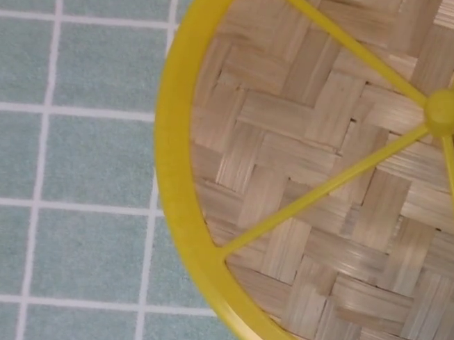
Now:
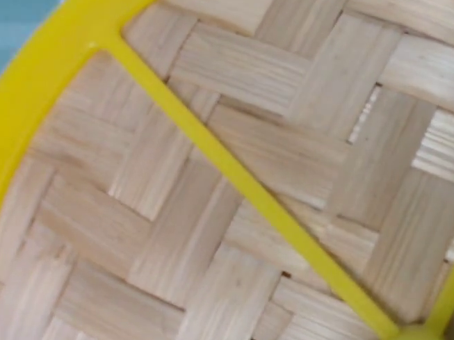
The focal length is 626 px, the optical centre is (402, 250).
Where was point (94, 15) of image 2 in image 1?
out of view
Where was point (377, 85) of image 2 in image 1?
out of view
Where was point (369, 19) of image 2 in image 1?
out of view
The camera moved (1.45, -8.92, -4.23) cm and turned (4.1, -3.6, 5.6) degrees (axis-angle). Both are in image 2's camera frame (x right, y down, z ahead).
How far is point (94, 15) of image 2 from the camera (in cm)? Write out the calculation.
Match in image 1: out of view, so can't triangulate
Estimated depth ≈ 13.8 cm
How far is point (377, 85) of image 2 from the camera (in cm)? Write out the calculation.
Match in image 1: out of view, so can't triangulate
Estimated depth ≈ 13.1 cm
